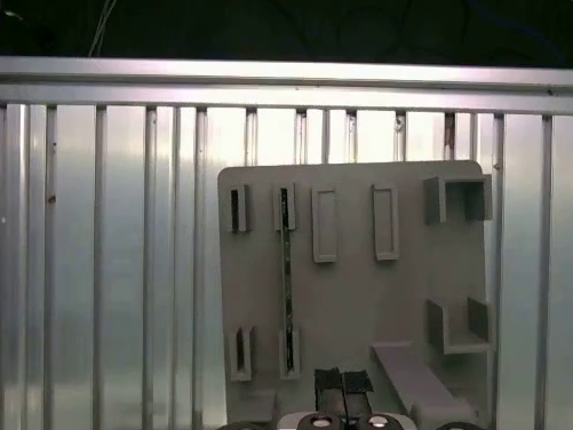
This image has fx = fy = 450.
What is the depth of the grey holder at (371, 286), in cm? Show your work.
Real size ≈ 20.5 cm
Opposite edges: (223, 303), (484, 295)
Size in pixels = √((484 - 223)² + (303 - 295)²) = 261 px
Depth = focal length · real size / size in pixels = 450 · 20.5 / 261 = 35.3 cm
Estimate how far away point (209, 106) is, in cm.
36.1
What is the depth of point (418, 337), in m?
0.35
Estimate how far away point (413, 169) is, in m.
0.35
